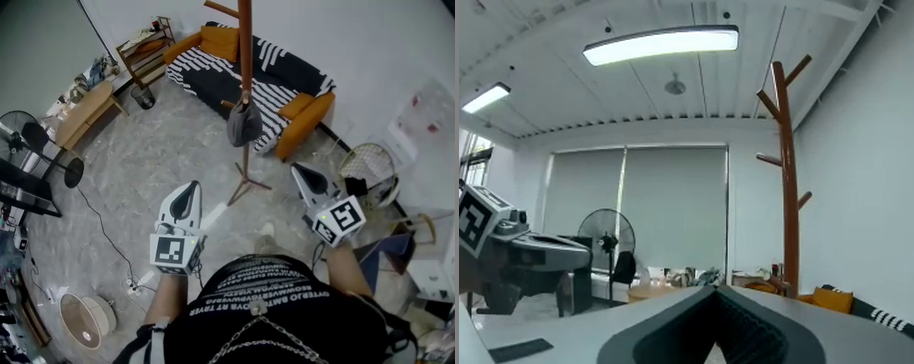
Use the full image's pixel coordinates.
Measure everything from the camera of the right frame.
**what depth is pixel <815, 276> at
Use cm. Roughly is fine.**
171 centimeters

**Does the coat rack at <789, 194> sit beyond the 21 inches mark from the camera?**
no

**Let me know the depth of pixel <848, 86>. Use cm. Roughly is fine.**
126 centimeters

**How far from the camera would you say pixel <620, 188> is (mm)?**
3059 millimeters

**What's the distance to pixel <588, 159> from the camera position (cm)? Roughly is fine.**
330 centimeters

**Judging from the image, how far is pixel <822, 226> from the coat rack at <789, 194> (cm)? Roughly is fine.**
190 centimeters

